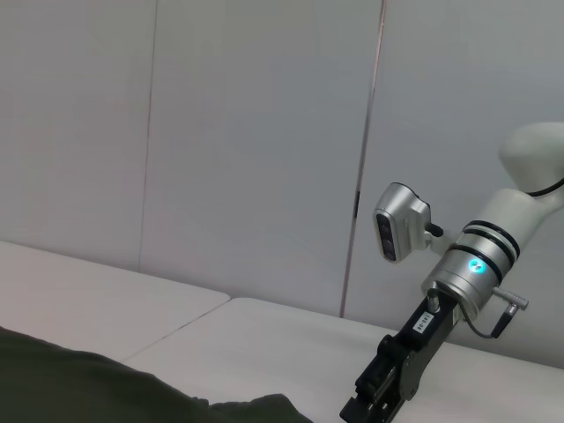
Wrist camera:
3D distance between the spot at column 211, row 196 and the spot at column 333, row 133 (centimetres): 22
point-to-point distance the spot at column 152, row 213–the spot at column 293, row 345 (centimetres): 36
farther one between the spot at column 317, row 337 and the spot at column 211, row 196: spot at column 211, row 196
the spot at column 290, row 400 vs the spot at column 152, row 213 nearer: spot at column 290, row 400
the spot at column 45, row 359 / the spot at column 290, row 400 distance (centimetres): 26
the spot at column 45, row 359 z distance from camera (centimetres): 58
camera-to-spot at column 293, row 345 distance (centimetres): 69
